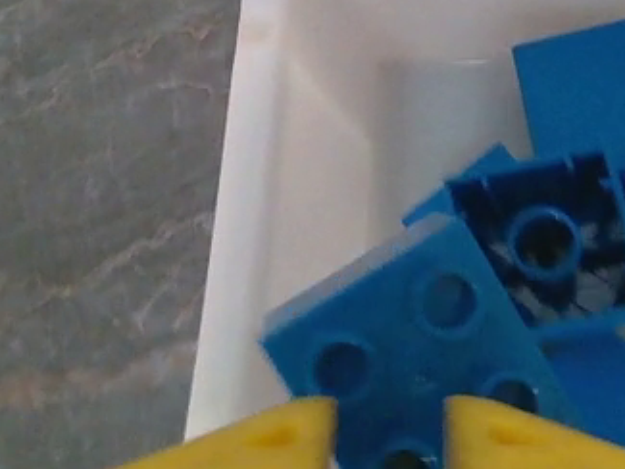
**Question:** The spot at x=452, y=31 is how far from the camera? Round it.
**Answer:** That's 19 centimetres.

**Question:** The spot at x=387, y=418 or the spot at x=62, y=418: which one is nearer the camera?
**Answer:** The spot at x=387, y=418.

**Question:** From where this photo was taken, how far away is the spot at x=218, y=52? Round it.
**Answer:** Around 26 centimetres.

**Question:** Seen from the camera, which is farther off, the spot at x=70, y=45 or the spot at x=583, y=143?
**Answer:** It's the spot at x=70, y=45.

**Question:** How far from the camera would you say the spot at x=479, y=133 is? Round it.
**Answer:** I'd estimate 21 centimetres.

